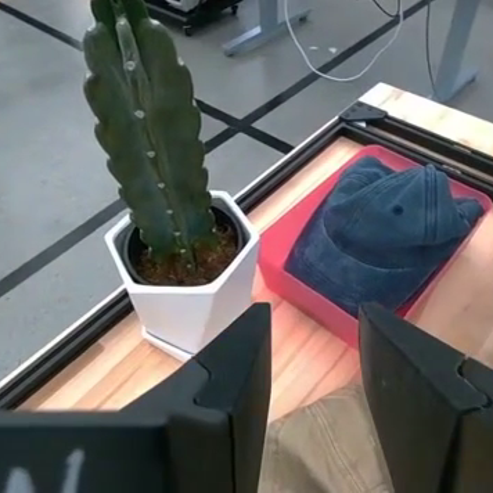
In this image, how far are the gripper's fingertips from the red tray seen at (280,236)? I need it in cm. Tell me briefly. That's about 44 cm.
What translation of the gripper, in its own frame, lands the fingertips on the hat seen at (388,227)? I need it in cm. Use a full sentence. Go 10 cm to the right, 8 cm down and 35 cm forward.
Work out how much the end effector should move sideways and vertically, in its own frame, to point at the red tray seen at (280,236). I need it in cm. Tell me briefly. It's 1 cm to the left and 12 cm down.
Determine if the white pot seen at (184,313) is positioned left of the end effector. yes
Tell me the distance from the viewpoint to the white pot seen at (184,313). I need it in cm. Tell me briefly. About 42 cm from the camera.
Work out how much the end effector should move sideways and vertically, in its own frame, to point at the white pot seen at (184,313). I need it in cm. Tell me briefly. It's 10 cm to the left and 14 cm down.
